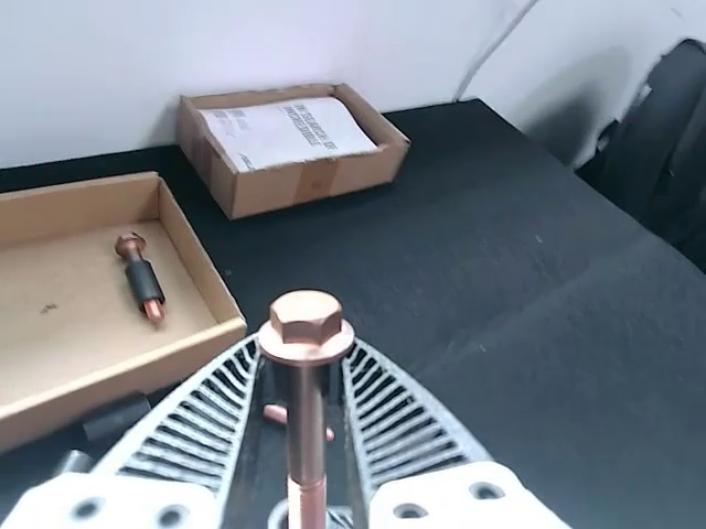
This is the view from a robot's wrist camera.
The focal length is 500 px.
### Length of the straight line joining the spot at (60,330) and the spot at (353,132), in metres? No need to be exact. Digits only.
0.31

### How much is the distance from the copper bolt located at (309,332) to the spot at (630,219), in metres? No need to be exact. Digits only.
0.63

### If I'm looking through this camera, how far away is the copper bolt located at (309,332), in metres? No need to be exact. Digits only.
0.12

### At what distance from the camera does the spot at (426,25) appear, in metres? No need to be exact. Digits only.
0.58

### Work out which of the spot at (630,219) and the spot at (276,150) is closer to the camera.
spot at (276,150)

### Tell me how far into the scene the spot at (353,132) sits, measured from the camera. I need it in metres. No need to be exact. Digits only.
0.49

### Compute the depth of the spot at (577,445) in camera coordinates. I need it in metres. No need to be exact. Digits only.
0.37

